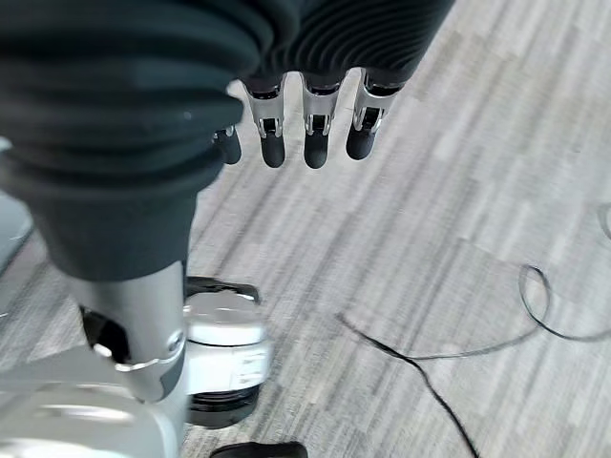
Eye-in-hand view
Depth reading at the spot at (71,340)? (Unit: inches) Number only.
21.5

Tell me which of the spot at (157,444) and the spot at (342,230) sits nearer to the lens.
spot at (157,444)

I'd like the distance from the camera to the spot at (349,59). (Unit: inches) Number only.
3.4

